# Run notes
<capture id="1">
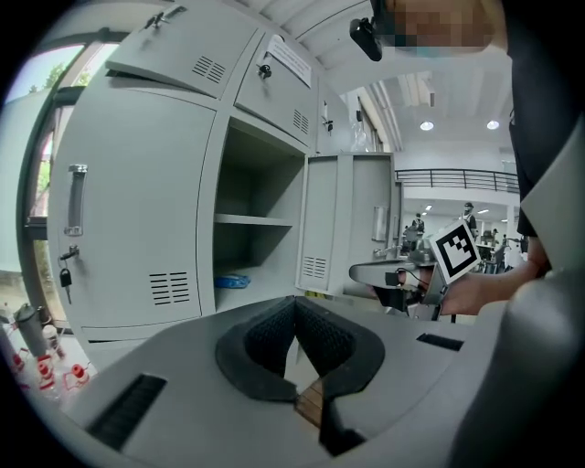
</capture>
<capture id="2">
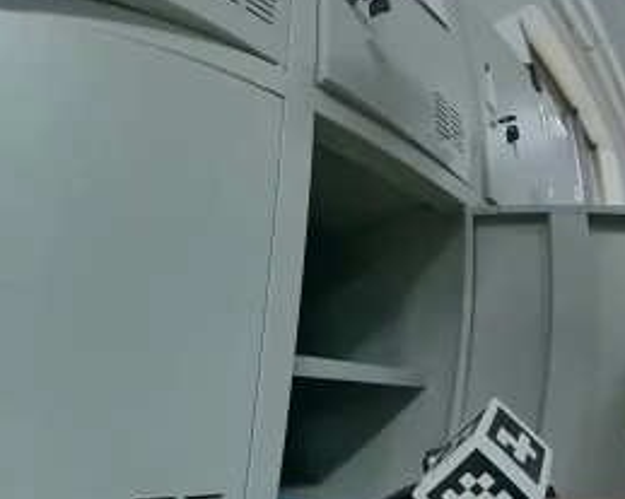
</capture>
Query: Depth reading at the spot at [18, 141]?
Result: 18.6 cm
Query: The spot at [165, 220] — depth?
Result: 23.4 cm
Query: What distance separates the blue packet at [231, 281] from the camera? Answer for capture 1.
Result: 37.3 cm
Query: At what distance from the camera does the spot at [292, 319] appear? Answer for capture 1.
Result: 9.8 cm
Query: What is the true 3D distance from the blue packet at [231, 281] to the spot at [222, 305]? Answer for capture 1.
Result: 9.6 cm
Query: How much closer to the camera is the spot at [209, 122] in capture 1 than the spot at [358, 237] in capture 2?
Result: 45.0 cm
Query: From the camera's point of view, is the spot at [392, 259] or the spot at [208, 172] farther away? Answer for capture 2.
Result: The spot at [392, 259]
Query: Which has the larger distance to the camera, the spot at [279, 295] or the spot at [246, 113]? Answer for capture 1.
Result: The spot at [279, 295]
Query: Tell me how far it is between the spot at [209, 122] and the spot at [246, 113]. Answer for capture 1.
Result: 9.3 cm
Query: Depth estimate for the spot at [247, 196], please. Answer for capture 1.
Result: 70.2 cm
